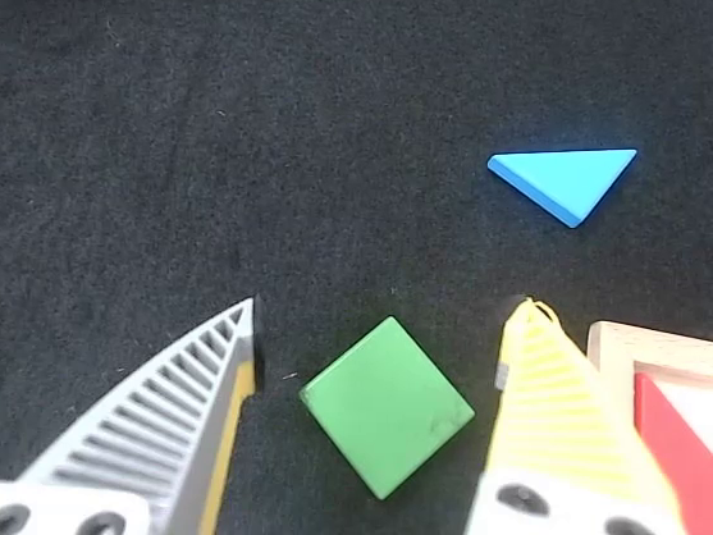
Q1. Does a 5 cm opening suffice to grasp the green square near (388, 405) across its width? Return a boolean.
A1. true

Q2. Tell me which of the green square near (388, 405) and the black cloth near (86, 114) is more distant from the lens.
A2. the black cloth

